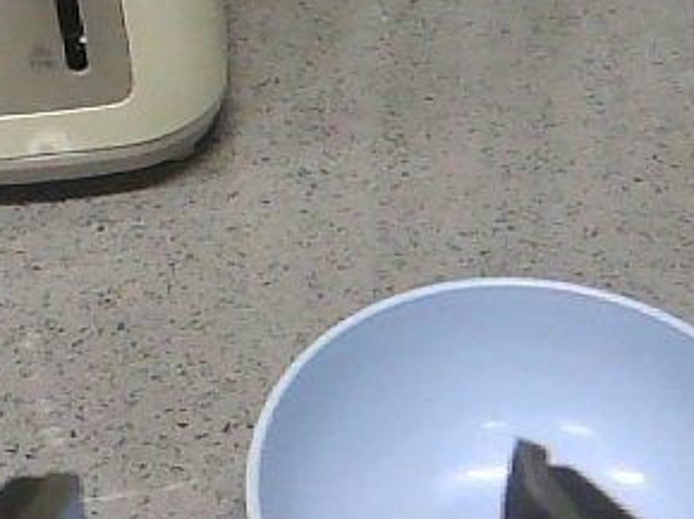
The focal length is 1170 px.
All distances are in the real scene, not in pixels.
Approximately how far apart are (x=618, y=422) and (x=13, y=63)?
226 mm

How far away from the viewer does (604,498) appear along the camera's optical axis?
10.7cm

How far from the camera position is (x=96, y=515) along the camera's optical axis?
1.094 ft

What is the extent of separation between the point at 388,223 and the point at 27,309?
132mm

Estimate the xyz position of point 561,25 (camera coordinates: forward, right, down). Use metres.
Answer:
(0.529, 0.095, -0.104)

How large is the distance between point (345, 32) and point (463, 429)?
247mm

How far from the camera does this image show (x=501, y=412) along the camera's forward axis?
0.34m

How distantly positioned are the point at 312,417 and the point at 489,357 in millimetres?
57

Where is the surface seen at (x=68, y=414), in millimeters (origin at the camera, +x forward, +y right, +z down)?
(361, -87, 48)

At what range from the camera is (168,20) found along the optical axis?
0.40 metres

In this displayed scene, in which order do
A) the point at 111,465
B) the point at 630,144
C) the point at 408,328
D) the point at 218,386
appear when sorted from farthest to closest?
the point at 630,144 > the point at 218,386 > the point at 111,465 > the point at 408,328

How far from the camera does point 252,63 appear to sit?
509 mm

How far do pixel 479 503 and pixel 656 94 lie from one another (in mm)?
227

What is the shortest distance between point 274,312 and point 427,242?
6.3cm

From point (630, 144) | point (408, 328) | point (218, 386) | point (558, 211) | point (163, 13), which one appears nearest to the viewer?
point (408, 328)

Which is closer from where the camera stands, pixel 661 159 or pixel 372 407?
pixel 372 407

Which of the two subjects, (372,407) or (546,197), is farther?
(546,197)

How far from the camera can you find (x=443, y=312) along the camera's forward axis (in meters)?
0.32

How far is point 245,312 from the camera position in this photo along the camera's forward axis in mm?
395

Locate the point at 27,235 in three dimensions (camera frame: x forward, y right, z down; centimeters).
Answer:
(42.5, -11.7, -0.9)

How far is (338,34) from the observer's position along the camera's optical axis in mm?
527

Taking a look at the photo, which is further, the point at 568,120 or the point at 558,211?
the point at 568,120

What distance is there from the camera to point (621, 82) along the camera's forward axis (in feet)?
1.62
